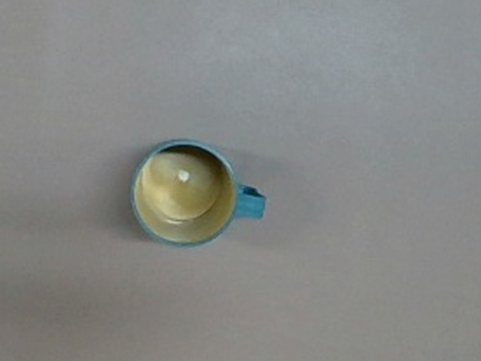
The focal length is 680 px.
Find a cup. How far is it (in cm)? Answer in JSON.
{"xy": [187, 192], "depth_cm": 60.8}
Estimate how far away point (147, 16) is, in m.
0.60
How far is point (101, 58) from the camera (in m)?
0.60
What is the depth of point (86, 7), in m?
0.59
